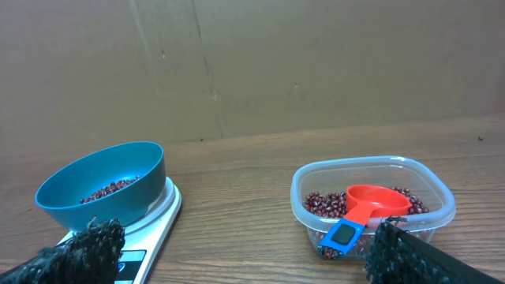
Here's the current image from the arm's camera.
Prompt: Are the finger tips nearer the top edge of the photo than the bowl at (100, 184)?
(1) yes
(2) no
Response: 2

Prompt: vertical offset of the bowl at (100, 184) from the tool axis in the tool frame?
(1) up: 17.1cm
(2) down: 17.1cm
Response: 2

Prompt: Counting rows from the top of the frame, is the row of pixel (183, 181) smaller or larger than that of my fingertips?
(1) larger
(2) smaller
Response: 2

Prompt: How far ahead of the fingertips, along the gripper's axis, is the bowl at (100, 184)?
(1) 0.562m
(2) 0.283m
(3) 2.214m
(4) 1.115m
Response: 2

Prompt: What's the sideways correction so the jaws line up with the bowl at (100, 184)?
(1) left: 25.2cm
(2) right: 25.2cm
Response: 1

